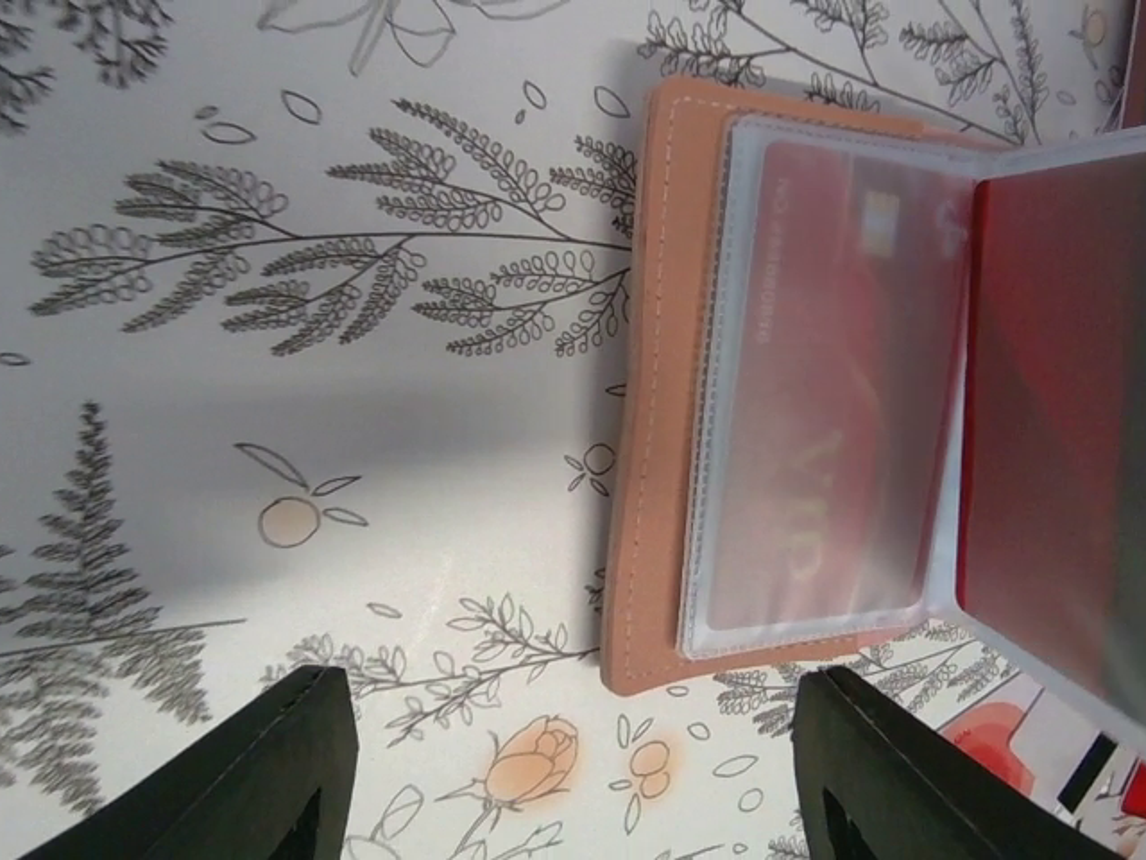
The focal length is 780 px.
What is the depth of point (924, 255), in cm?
14.4
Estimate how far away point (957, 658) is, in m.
0.190
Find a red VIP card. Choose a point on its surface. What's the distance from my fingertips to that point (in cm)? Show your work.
Where the fingertips would meet: at (578, 708), depth ≈ 9.5 cm
Red VIP card: at (853, 305), depth ≈ 13.8 cm
Forward = object depth - fingertip depth = 13.8 - 9.5 = 4.3 cm
Right of the fingertips ≈ 5.0 cm
Down from the fingertips ≈ -5.6 cm
Straight-line distance = sqrt(forward^2 + right^2 + down^2) = sqrt(4.3^2 + 5.0^2 + (-5.6)^2) = 8.7 cm
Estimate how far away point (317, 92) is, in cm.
10.5
